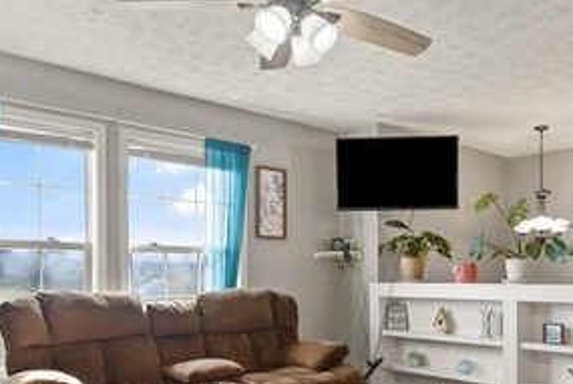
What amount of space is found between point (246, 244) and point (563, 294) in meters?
2.59

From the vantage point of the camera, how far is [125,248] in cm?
437

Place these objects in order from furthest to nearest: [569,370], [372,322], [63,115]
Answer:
[372,322] > [63,115] > [569,370]

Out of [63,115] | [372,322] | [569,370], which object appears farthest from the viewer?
[372,322]

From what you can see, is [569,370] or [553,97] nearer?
[569,370]

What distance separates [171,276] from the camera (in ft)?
15.2

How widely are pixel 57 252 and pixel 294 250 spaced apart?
1.92m

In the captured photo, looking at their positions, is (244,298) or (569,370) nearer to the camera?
(569,370)

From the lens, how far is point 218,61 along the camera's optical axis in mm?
3970

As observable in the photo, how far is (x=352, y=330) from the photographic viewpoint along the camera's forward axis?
5.38 metres

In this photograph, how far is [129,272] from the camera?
440cm

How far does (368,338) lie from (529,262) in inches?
68.1

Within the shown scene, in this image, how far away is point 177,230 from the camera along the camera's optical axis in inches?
185

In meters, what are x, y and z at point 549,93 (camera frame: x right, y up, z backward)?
(2.02, 0.75, -4.26)

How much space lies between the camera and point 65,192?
4280 mm

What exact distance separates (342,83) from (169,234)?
1.77 m

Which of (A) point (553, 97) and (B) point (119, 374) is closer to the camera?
(B) point (119, 374)

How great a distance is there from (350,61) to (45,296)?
240 centimetres

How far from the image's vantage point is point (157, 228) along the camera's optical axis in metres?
4.62

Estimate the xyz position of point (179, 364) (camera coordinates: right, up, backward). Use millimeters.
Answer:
(-682, -1146, -3769)

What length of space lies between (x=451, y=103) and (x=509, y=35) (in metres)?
1.41

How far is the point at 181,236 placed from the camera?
4721 millimetres

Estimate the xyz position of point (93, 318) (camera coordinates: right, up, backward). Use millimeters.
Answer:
(-1175, -813, -3720)
